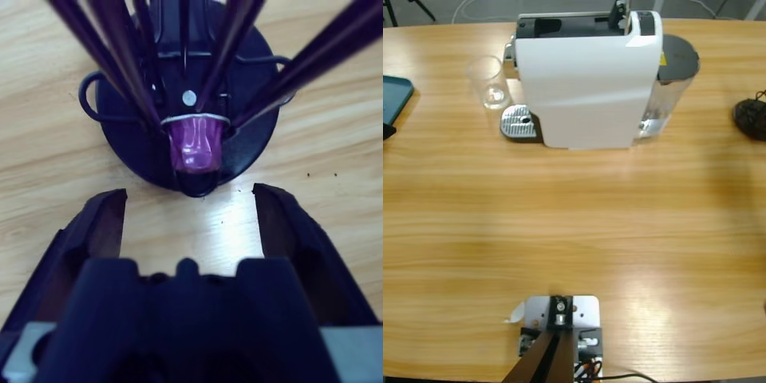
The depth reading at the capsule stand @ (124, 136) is 0.149 m.
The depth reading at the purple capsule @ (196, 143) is 0.117 m.
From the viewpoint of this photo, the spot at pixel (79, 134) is 0.154 m away.
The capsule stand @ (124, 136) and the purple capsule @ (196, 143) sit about 0.055 m from each other.
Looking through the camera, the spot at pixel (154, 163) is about 0.153 m away.
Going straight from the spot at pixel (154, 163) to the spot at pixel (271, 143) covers 0.078 m.
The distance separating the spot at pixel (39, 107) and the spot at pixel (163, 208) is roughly 0.102 m.
